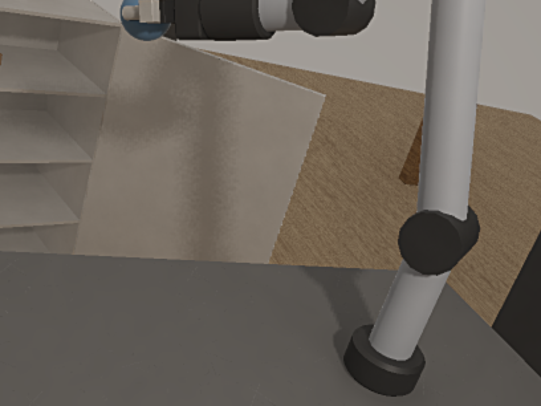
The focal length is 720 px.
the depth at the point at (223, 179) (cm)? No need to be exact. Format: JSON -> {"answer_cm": 153}
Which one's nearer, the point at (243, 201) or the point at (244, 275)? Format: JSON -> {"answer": "point at (244, 275)"}
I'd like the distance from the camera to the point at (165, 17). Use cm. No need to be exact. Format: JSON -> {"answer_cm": 72}
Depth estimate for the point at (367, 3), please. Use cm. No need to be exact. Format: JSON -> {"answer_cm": 68}
